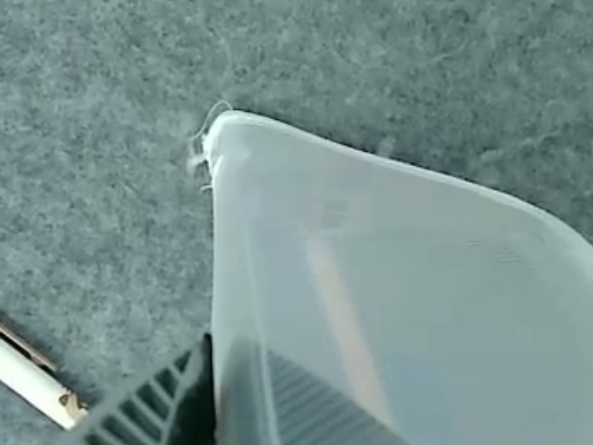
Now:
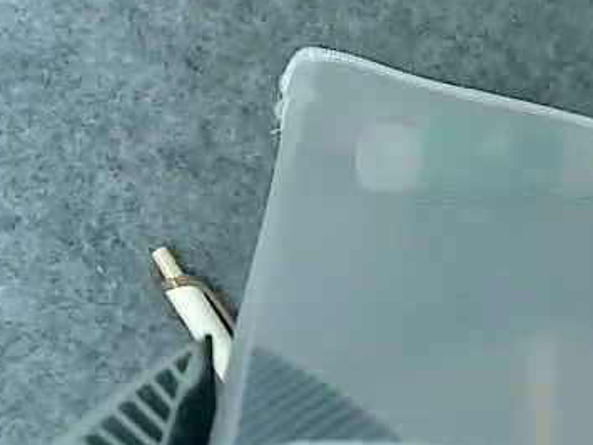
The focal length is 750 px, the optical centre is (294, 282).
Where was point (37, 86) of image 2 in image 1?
out of view
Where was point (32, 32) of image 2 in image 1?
out of view
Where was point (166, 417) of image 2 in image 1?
on the gripper
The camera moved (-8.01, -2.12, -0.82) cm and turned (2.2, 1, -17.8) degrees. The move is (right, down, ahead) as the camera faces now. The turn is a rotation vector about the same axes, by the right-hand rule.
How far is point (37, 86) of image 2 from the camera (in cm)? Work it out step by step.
Match in image 1: out of view, so can't triangulate
Depth by eye ~ 24.2 cm
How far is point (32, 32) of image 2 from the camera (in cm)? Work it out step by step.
Match in image 1: out of view, so can't triangulate
Depth by eye ~ 24.1 cm
